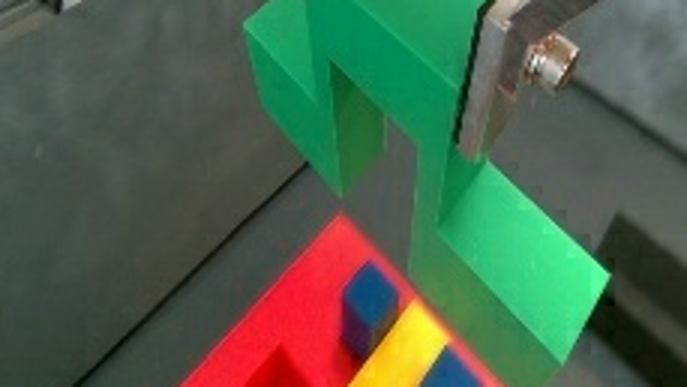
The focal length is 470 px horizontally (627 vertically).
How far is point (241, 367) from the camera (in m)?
0.350
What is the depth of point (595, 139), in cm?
56.0
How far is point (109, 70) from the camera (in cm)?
41.1
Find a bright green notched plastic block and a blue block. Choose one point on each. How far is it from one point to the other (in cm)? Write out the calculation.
Bright green notched plastic block: pixel (385, 28), depth: about 13.8 cm
Blue block: pixel (370, 298), depth: about 32.1 cm
Gap across the image: about 10.5 cm
Depth gap = 32.1 - 13.8 = 18.3 cm
Distance = sqrt(gap across the image^2 + depth gap^2) = sqrt(10.5^2 + 18.3^2) = 21.1 cm
